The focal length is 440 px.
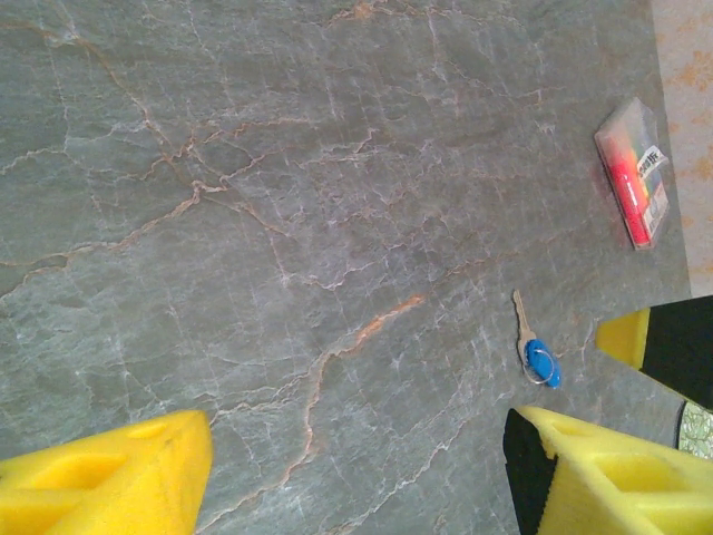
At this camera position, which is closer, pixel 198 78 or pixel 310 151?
pixel 198 78

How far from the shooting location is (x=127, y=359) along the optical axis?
0.15 m

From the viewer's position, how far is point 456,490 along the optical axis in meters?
0.25

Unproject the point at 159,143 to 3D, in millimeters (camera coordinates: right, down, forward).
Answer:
(-74, -49, 169)

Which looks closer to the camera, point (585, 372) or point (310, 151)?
point (310, 151)

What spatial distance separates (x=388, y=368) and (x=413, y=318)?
0.03m

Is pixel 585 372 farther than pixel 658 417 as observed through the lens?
No

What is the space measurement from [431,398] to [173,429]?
18.8 cm

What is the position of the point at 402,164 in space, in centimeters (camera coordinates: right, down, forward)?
(3.0, -6.0, 25.4)

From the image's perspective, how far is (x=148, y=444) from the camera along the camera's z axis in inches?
2.99

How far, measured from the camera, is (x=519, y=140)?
34.1 centimetres

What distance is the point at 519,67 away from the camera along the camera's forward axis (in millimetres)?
356

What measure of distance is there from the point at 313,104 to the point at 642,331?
211 mm

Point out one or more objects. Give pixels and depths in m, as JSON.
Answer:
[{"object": "key", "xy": [520, 315], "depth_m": 0.313}]

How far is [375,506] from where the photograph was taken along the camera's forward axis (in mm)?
214

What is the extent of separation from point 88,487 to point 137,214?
110 mm

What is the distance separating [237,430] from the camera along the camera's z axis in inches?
6.90

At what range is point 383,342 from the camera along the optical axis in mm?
229
